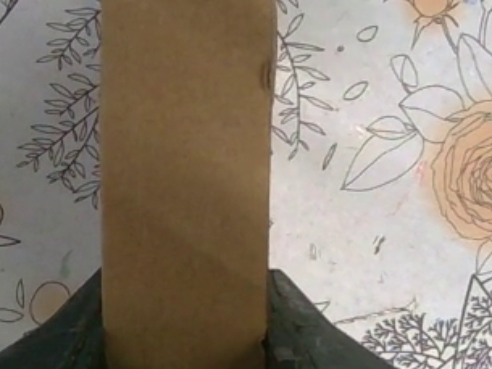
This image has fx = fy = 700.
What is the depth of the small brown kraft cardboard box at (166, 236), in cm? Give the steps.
True span ≈ 2.3 cm
Edges: (104, 236), (267, 237)
Span in the image = sqrt((267 - 104)^2 + (237 - 236)^2) = 163 px
Depth = focal length * true span / span in the image = 700 * 2.3 / 163 = 9.9 cm
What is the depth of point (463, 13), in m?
0.19
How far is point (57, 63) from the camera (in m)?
0.18
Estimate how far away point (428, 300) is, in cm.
19.5
